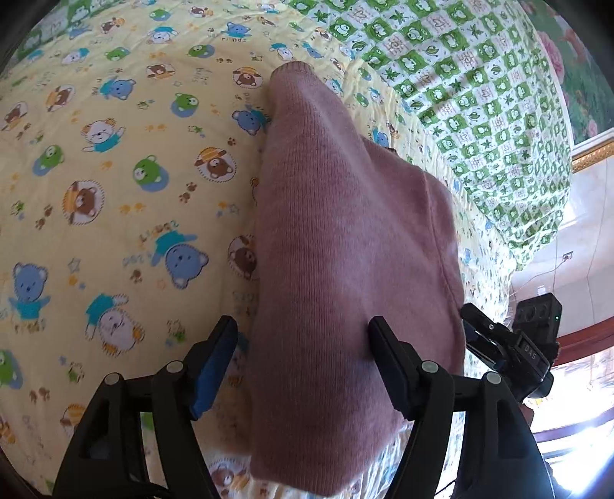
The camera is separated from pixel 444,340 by 0.18 metres.
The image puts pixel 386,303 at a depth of 0.15 metres.
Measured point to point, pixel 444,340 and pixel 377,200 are 0.15 metres apart.
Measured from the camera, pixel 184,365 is 0.07 metres away.
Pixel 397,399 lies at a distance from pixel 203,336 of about 0.11 metres.
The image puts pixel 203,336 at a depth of 0.13 metres.
